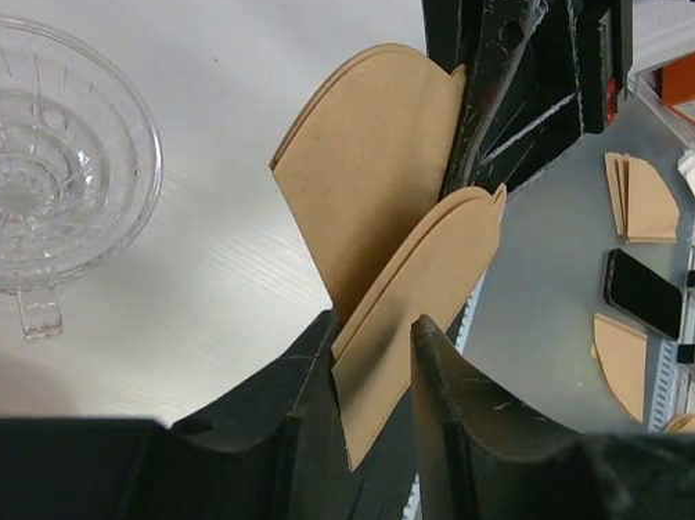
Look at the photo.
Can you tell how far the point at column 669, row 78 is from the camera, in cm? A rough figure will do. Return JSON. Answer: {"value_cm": 83}
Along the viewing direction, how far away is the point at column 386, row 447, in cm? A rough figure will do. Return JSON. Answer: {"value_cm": 50}
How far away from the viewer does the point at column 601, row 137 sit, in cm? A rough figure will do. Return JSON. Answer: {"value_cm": 75}
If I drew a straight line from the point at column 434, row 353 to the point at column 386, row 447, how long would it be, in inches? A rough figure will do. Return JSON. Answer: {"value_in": 17}
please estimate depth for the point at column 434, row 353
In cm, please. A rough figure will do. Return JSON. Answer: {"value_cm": 11}
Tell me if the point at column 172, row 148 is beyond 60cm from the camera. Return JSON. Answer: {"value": false}
